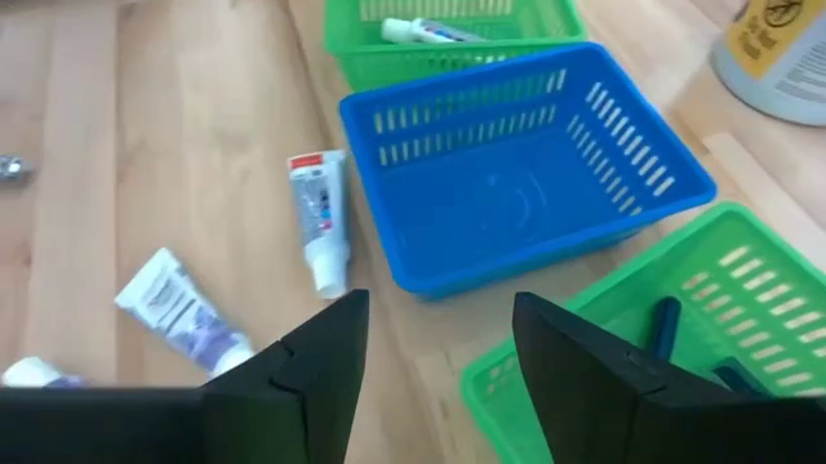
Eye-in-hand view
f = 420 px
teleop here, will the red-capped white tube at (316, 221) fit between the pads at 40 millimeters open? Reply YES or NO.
YES

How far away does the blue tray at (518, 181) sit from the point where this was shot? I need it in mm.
It's roughly 258 millimeters from the lens.

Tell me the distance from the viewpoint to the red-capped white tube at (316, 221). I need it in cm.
Depth: 22.9 centimeters.

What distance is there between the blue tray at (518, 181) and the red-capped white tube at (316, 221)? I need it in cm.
Approximately 12.3 centimeters.

